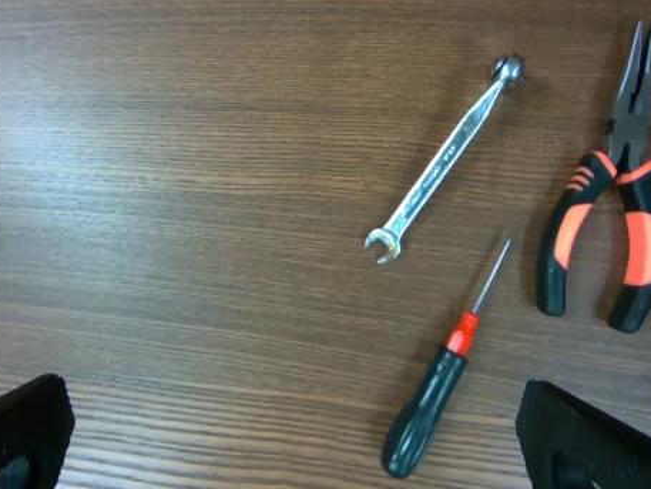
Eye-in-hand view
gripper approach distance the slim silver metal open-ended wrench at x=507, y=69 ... 176 mm
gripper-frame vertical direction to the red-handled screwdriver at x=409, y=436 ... Down
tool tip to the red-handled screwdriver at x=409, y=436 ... 183 mm
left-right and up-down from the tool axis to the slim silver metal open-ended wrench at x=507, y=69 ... 108 mm right, then 49 mm up
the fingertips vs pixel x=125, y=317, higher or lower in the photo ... Lower
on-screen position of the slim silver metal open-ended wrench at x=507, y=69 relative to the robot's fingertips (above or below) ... Above
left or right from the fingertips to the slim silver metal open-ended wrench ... Right
